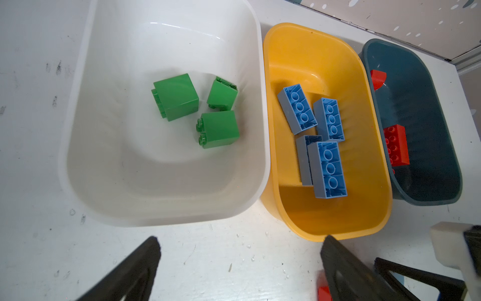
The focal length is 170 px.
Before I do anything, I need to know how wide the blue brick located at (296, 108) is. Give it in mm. Roughly 39 mm.
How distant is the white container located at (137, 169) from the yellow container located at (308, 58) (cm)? Roughly 28.0 cm.
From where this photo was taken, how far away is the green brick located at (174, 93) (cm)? Roughly 18.3 cm.
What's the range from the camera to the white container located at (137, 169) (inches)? Roughly 7.3 in.
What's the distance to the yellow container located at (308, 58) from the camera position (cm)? Roughly 26.6 cm.
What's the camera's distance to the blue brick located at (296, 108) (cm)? Roughly 24.3 cm.
